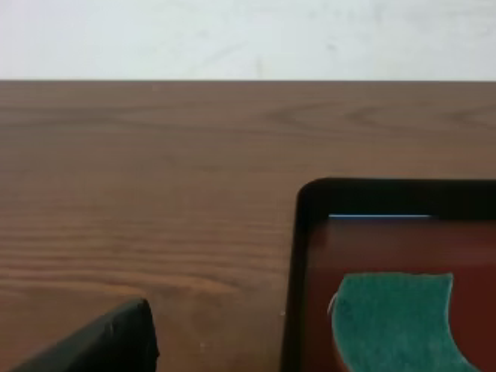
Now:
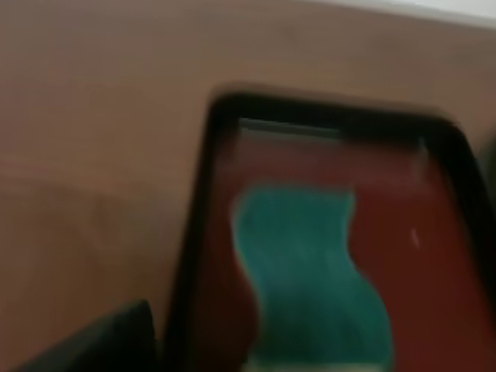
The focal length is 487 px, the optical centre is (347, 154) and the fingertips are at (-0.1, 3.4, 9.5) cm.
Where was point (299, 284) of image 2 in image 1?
out of view
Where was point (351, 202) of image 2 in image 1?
[450, 281]
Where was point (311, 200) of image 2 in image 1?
[407, 283]
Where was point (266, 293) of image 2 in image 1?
out of view
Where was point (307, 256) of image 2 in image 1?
[409, 346]
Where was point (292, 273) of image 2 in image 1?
[396, 368]
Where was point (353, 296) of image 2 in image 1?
out of view
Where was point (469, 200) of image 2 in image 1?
out of view
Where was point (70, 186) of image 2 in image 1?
[175, 286]
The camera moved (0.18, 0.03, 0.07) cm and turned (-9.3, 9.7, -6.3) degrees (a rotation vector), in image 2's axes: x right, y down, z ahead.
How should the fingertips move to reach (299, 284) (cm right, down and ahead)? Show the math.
Same point in image 1: out of view, so can't triangulate
Estimated depth ≈ 26.3 cm
Right of the camera = (x - centre x) · depth / focal length = (299 - 347) · 26.3 / 487 = -2.6 cm
Down from the camera = (y - centre y) · depth / focal length = (284 - 154) · 26.3 / 487 = 7.0 cm
From the fingertips = (right, down, depth) - fingertips = (-2.6, 7.0, 26.3) - (-0.1, 3.4, 9.5) = (-2.5, 3.6, 16.8) cm
If I closed now, would that point be between the fingertips? no
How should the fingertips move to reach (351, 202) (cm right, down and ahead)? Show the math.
Same point in image 1: (450, 281)
Lens distortion: small
With the camera's turn undone = (450, 281) rotated by (9.3, -9.7, 6.3) degrees = (355, 203)
Disparity in x = 355 - 351 = 4 px, too small to triangulate
Estimated depth ≈ 31.2 cm
Right of the camera = (x - centre x) · depth / focal length = (351 - 347) · 31.2 / 487 = 0.3 cm
Down from the camera = (y - centre y) · depth / focal length = (202 - 154) · 31.2 / 487 = 3.1 cm
From the fingertips = (right, down, depth) - fingertips = (0.3, 3.1, 31.2) - (-0.1, 3.4, 9.5) = (0.4, -0.3, 21.7) cm
If I closed now, would that point be between the fingertips? no
